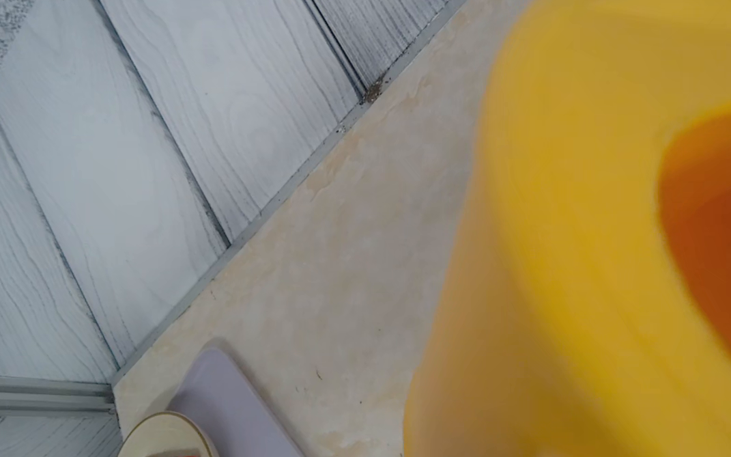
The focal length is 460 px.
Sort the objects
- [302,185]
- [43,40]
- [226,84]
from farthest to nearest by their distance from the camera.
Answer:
[302,185]
[226,84]
[43,40]

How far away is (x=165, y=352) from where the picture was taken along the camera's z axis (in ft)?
1.703

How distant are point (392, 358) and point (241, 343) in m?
0.174

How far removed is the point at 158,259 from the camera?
0.512 meters

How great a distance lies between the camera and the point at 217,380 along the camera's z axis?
17.83 inches

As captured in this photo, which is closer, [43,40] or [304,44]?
[43,40]

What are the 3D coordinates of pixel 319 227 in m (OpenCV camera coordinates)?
(-0.045, 0.002, 0.450)

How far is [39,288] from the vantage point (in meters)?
0.478

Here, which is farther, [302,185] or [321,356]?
[302,185]

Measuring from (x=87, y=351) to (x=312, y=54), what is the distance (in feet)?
1.403

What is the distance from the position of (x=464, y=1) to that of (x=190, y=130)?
282mm

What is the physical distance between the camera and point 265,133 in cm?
46.5

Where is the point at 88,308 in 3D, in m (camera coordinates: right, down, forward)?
(-0.314, 0.087, 0.516)

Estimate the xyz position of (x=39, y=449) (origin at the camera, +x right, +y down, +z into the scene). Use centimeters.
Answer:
(-37.3, 23.8, 50.8)

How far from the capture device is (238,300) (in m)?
0.480

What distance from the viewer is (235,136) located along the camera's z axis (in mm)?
458

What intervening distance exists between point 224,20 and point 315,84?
96mm

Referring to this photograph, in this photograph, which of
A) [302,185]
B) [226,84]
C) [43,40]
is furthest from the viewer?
[302,185]

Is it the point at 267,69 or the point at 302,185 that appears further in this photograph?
the point at 302,185

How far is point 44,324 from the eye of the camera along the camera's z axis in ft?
1.653

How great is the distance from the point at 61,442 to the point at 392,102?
1.734 feet

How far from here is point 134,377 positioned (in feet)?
1.763

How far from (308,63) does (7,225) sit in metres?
0.315
